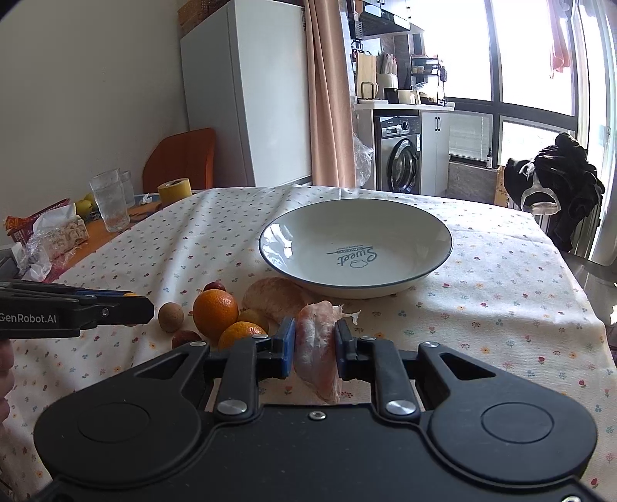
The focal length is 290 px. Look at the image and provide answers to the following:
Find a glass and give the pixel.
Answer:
(110, 201)

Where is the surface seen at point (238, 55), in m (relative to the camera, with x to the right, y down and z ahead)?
(-0.302, -0.761, 0.876)

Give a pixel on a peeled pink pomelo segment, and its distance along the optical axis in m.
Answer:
(317, 347), 0.119 m

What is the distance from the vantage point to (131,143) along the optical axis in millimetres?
1131

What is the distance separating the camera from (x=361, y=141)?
163.8cm

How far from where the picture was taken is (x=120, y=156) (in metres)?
1.105

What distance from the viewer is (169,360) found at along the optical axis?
0.077 m

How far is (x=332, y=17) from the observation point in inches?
40.45

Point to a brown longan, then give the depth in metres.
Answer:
(170,316), 0.236 metres

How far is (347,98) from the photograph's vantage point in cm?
124.1

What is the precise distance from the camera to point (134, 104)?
1066 mm

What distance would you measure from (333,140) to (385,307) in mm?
1173

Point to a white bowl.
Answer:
[431, 266]

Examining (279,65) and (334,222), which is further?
(279,65)

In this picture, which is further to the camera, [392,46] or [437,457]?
[392,46]

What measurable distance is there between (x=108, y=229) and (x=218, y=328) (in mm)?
496

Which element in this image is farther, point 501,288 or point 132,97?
point 132,97

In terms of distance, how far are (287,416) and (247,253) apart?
0.311 m

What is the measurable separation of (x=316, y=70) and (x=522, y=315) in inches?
51.13

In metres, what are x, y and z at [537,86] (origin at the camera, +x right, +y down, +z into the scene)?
(1.915, -1.459, 1.612)

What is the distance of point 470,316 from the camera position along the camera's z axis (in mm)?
224
